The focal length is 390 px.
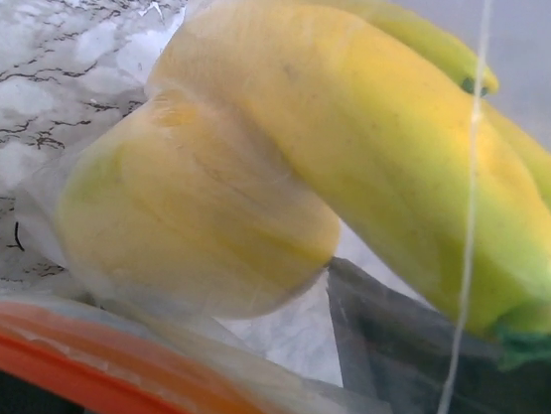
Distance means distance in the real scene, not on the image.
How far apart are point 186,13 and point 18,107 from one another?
11.4 cm

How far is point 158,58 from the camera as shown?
0.195m

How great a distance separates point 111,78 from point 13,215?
0.075m

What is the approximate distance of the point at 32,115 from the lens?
0.146m

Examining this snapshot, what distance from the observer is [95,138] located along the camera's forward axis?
16.6 cm

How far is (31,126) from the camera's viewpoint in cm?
14.5

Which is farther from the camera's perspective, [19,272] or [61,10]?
[61,10]

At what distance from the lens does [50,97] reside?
0.152 m

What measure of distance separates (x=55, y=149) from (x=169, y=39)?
9.1cm

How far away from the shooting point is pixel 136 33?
0.189 m

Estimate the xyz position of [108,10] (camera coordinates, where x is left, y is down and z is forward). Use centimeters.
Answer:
(7.7, -9.0, 17.7)

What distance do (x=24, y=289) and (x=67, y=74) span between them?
0.087 m

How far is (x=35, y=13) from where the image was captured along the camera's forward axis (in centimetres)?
15.0

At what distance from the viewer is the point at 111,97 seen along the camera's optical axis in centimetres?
17.5

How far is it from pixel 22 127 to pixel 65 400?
112mm

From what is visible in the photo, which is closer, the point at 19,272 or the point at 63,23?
the point at 19,272

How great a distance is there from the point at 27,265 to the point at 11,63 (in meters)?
0.075

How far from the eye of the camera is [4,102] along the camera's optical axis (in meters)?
0.138

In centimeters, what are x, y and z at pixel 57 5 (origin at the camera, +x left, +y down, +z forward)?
(9.0, -8.3, 15.7)

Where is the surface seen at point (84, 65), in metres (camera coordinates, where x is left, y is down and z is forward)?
(0.082, -0.061, 0.165)
